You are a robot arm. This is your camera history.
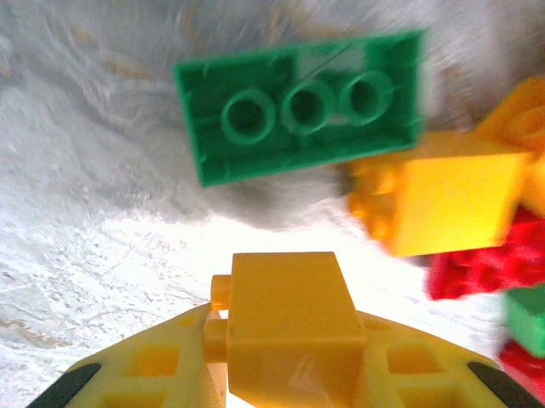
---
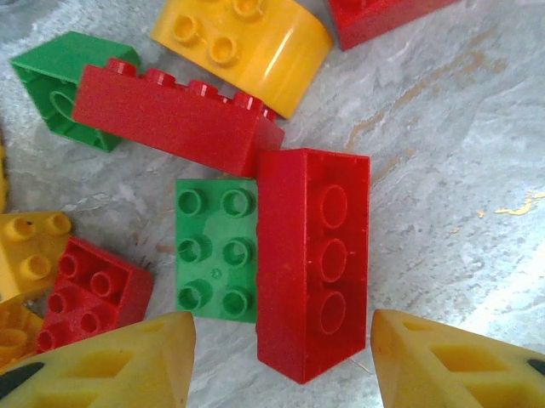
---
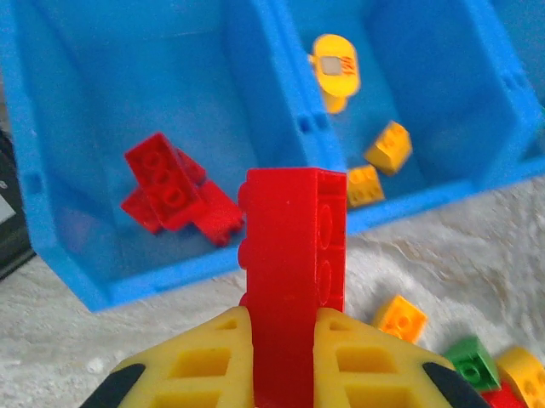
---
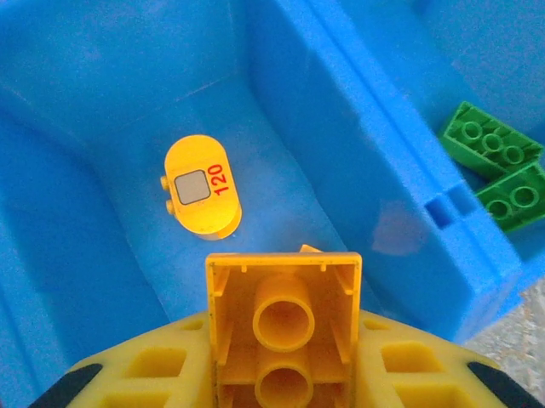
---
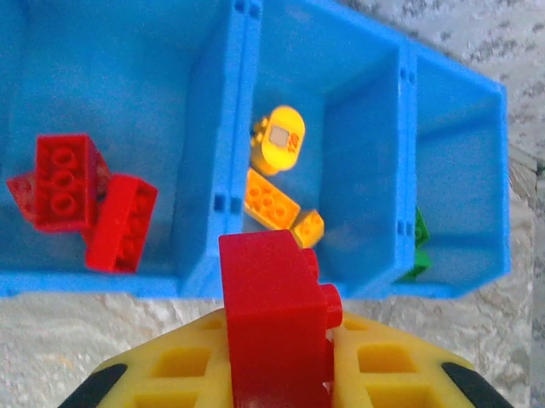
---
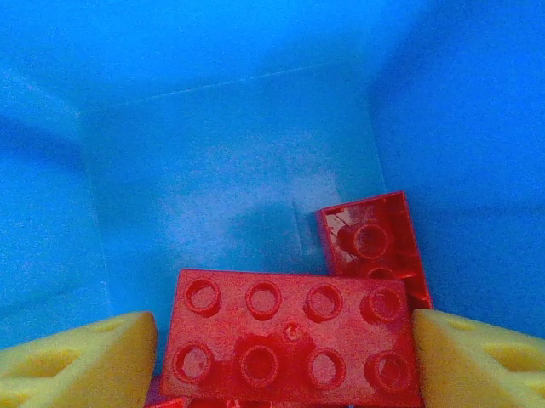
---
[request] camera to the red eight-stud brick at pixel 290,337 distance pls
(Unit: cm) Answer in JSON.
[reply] {"estimate_cm": 8.5}
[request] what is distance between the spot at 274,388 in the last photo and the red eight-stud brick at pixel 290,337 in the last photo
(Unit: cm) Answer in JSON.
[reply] {"estimate_cm": 1.3}
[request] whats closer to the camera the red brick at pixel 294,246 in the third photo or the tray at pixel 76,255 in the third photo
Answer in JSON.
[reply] {"estimate": "red brick"}
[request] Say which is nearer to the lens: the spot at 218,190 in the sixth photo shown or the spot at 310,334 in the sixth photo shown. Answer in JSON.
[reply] {"estimate": "spot at 310,334 in the sixth photo shown"}
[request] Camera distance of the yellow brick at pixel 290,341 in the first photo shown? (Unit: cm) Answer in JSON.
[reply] {"estimate_cm": 6.7}
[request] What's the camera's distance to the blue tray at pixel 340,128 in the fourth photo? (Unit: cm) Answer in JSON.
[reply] {"estimate_cm": 15.3}
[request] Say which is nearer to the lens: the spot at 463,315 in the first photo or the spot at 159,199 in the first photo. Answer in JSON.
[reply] {"estimate": "spot at 159,199 in the first photo"}
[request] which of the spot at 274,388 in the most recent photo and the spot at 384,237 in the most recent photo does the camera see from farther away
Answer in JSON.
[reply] {"estimate": "spot at 384,237 in the most recent photo"}
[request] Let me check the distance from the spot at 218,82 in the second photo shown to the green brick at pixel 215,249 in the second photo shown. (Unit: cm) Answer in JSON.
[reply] {"estimate_cm": 6.5}
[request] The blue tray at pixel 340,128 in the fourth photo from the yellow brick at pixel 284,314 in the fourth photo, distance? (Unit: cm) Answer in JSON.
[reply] {"estimate_cm": 9.8}
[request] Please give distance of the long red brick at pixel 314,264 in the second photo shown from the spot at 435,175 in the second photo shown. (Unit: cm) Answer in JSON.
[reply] {"estimate_cm": 5.3}
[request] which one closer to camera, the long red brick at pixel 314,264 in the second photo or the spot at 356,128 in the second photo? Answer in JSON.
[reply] {"estimate": "long red brick at pixel 314,264 in the second photo"}
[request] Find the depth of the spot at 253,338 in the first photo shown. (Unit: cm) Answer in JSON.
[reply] {"estimate_cm": 6.7}
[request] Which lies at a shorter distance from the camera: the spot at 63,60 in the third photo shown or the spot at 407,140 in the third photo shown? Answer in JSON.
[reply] {"estimate": "spot at 63,60 in the third photo shown"}
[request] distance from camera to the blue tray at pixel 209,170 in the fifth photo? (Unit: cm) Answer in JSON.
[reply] {"estimate_cm": 21.4}
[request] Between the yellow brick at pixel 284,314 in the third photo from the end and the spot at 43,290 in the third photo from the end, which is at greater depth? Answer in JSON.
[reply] {"estimate": "spot at 43,290 in the third photo from the end"}
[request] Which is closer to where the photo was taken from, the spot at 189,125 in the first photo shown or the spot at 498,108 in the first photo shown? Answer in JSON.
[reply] {"estimate": "spot at 189,125 in the first photo shown"}
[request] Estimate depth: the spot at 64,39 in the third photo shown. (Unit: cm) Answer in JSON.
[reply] {"estimate_cm": 25.2}
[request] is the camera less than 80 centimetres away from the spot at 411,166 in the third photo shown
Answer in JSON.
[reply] {"estimate": true}
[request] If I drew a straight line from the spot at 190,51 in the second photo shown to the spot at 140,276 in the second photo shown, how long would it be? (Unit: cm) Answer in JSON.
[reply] {"estimate_cm": 8.4}
